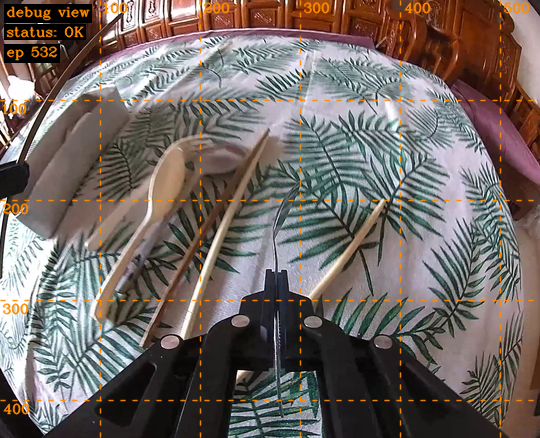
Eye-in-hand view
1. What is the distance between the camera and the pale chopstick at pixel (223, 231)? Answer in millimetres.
155 mm.
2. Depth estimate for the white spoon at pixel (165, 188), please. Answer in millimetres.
160 mm.
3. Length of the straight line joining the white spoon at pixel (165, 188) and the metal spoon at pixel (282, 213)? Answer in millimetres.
94 mm.
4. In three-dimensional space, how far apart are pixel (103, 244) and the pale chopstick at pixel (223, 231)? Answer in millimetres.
114 mm.
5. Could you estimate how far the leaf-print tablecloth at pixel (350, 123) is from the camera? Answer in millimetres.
217 mm.
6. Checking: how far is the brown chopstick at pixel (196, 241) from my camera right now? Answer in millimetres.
152 mm.
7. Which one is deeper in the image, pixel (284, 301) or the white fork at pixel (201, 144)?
The white fork at pixel (201, 144).
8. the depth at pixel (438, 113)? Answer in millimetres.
245 mm.
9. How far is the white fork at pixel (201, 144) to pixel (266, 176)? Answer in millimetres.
66 mm.
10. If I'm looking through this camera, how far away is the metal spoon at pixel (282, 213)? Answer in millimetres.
165 mm.
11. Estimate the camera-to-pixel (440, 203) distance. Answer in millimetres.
167 mm.
